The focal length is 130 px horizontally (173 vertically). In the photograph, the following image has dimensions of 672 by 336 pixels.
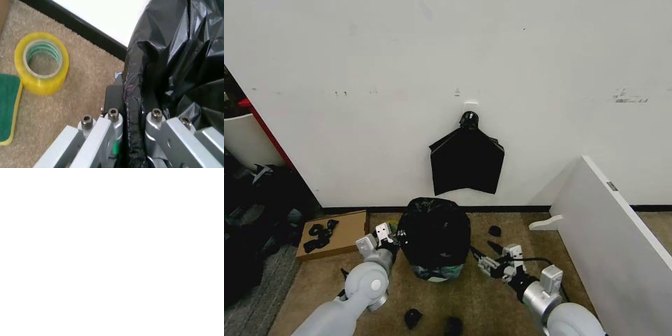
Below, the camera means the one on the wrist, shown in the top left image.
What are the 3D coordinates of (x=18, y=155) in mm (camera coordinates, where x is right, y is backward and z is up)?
(-195, -277, -111)

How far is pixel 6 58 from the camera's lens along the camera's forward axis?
0.33 m

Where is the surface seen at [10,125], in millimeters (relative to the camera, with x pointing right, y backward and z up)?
(-203, -264, -62)

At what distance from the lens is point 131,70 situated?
0.11 m

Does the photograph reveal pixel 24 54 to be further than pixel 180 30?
Yes

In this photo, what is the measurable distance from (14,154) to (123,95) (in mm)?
288

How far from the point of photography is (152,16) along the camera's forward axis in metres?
0.13

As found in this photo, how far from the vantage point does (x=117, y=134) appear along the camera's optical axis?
89 mm

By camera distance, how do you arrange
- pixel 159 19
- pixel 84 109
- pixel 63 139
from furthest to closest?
pixel 84 109 → pixel 159 19 → pixel 63 139

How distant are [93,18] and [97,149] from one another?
1.256 ft

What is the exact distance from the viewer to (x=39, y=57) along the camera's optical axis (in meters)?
0.36

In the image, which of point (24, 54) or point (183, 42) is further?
point (24, 54)

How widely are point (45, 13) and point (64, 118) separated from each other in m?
0.26

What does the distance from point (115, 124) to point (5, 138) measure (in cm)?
27.1

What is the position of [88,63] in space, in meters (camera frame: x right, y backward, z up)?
(-0.076, -0.422, 0.050)

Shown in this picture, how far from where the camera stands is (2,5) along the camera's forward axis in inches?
13.33

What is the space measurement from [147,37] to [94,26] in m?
0.33

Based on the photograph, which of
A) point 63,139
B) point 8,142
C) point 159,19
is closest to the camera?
point 63,139

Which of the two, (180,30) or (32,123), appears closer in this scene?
(180,30)

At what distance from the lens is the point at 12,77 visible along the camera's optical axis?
297 mm

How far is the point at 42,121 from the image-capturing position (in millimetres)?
316

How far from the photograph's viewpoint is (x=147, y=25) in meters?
0.13

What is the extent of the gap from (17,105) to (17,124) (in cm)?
3.3
